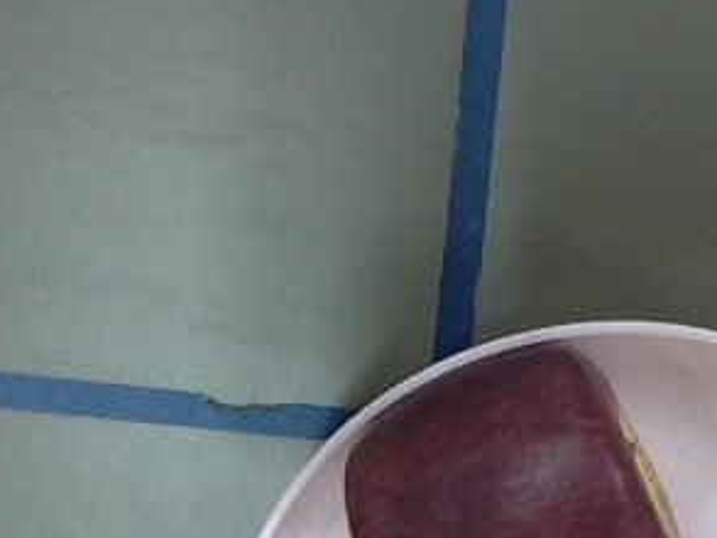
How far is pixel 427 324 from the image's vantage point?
29.9cm

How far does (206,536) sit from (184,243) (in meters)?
0.08

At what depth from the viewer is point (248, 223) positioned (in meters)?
0.30

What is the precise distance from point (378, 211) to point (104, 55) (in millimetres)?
77

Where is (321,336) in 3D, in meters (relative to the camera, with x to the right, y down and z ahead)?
(-0.009, 0.018, 0.304)

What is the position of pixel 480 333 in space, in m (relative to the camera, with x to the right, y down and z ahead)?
(0.032, 0.017, 0.298)

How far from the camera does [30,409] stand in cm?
31.8

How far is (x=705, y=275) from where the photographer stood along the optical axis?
0.941 ft

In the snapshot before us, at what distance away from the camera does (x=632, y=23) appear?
10.96 inches

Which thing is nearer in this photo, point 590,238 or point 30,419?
point 590,238

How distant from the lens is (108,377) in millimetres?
314

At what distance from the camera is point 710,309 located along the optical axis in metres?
0.29

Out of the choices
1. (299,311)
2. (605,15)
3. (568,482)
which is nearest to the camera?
(568,482)

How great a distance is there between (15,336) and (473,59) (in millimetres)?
139

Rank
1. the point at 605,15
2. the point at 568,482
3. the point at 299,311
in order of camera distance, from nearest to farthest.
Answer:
the point at 568,482, the point at 605,15, the point at 299,311

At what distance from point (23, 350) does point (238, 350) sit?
5.6cm

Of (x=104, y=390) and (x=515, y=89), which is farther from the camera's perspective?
(x=104, y=390)

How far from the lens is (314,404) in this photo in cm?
30.8

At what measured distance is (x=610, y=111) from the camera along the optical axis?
283 mm

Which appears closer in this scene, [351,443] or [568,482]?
[568,482]

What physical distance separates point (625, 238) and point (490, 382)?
0.07 meters

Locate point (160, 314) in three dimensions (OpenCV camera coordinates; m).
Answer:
(-0.050, 0.012, 0.308)

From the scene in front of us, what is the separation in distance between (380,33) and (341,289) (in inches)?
2.59
